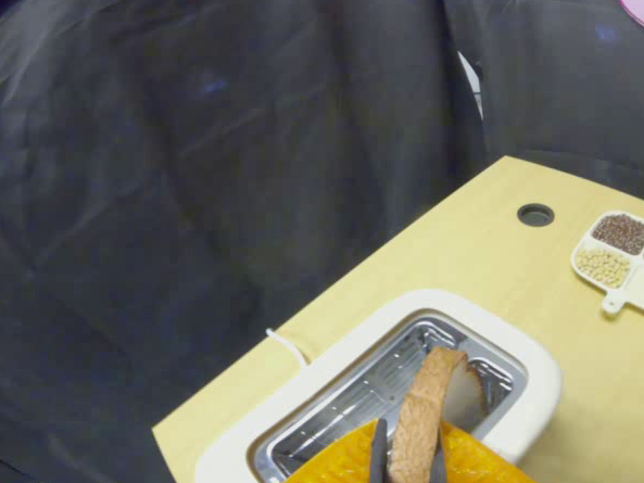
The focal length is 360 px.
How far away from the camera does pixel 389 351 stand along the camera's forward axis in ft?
0.569

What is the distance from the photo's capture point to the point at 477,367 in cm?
14.4

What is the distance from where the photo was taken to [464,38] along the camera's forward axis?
1.762 ft

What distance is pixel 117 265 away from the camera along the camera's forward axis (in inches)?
20.68

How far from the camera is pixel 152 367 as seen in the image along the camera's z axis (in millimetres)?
608

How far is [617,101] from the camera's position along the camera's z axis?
0.395 metres

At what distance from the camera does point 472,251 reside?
0.425 meters

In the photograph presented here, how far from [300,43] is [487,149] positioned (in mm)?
442

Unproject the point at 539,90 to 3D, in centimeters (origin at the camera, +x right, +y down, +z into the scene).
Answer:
(36.1, -33.4, 50.3)

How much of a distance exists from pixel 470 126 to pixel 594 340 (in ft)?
1.837

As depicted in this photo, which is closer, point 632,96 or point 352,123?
point 632,96

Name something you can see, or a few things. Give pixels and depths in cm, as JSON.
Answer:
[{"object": "wooden table", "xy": [643, 405], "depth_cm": 18.2}, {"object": "white toaster", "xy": [534, 393], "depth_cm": 11.7}]

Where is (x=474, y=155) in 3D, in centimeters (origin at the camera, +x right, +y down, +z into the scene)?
(31.3, -22.2, 69.7)

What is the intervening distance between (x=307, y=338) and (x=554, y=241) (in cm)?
34.0

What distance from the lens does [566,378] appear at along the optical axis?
24.3 cm

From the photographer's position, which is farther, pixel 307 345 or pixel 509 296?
pixel 307 345

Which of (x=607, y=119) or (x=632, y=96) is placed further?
(x=607, y=119)

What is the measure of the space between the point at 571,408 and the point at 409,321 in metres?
0.201
